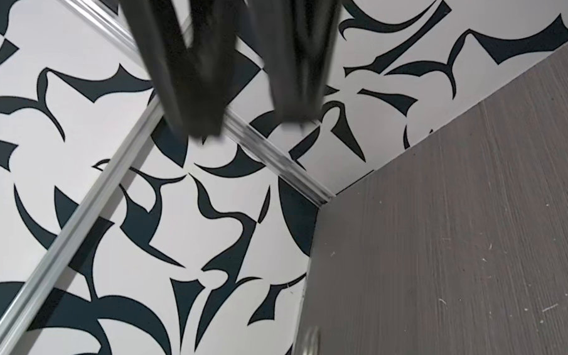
1. What's the range from the camera to pixel (540, 315)? Answer in a sentence.
Pixel (540, 315) has a depth from the camera of 43.0 centimeters.
2. Is it pixel (34, 232) or pixel (292, 212) that's farther from the camera? Answer in a sentence.
Of pixel (34, 232) and pixel (292, 212), the more distant from the viewpoint is pixel (292, 212).
3. What's the range from the camera to pixel (369, 102)? Answer in a sentence.
From the lens, pixel (369, 102) is about 83.7 centimeters away.
4. please estimate depth for pixel (186, 262)
Answer in a sentence.
The depth of pixel (186, 262) is 74.3 centimeters.
5. How far does pixel (222, 230) lie from the point of view of this shot? Answer in a sentence.
From the viewpoint of this photo, pixel (222, 230) is 82.1 centimeters away.
6. Is pixel (372, 227) less than 54 centimeters from the camera?
No.
